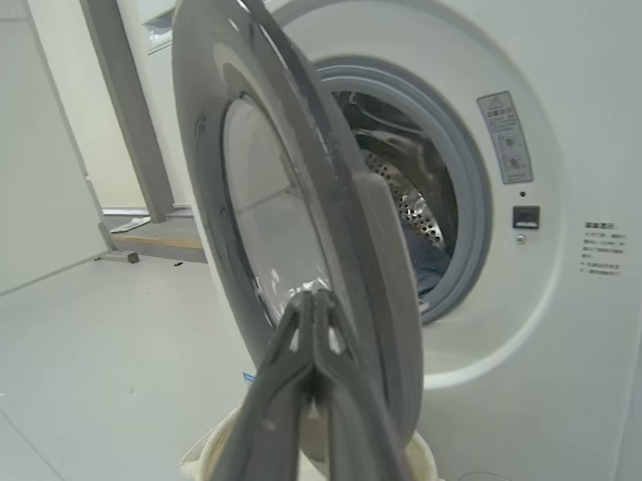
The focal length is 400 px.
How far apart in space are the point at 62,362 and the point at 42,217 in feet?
3.415

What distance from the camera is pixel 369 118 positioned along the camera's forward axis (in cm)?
45.0

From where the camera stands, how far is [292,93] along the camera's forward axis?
0.643ft

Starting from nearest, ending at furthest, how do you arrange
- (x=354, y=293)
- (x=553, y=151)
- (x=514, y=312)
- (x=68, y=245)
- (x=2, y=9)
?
1. (x=354, y=293)
2. (x=553, y=151)
3. (x=514, y=312)
4. (x=2, y=9)
5. (x=68, y=245)

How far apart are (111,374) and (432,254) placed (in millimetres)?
1066

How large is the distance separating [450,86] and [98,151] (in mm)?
2695

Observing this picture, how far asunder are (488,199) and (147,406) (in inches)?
37.71

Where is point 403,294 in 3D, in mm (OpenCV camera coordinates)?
(44, 29, 214)

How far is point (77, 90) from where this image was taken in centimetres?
228.1

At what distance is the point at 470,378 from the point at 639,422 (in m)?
0.470

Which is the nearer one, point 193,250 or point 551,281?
point 551,281

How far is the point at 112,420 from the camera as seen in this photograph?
0.944 m

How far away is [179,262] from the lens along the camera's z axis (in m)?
2.024

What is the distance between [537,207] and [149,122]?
2406 mm

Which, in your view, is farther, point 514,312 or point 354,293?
point 514,312

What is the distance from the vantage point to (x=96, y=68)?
212.3 centimetres

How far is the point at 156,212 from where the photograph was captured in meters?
2.499

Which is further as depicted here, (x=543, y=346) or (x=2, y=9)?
(x=2, y=9)

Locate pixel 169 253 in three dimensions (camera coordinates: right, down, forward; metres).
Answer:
(-0.810, 0.068, 2.085)

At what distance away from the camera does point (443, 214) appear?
1.483 feet

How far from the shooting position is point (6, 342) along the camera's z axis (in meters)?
1.456

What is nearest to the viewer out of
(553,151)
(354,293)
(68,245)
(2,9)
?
(354,293)

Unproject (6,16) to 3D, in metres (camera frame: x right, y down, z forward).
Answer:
(-1.405, -1.003, 1.678)
